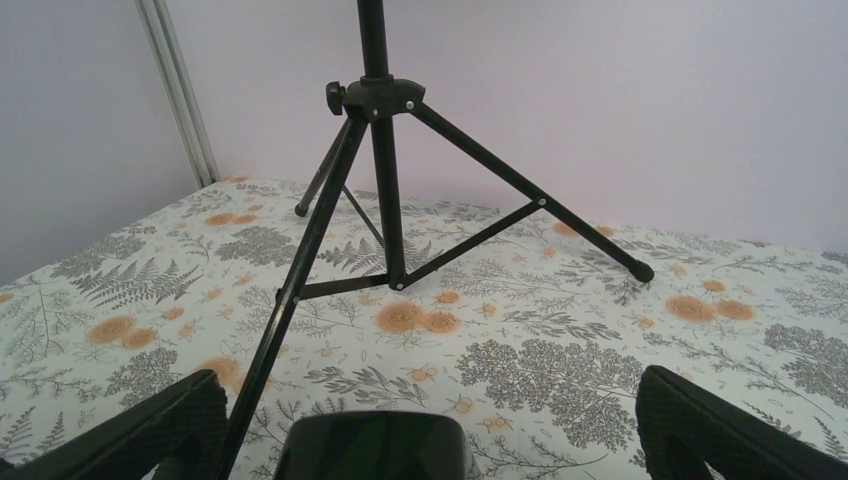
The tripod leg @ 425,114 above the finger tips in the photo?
yes

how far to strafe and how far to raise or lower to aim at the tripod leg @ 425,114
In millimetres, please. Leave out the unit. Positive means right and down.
[-10, -18]

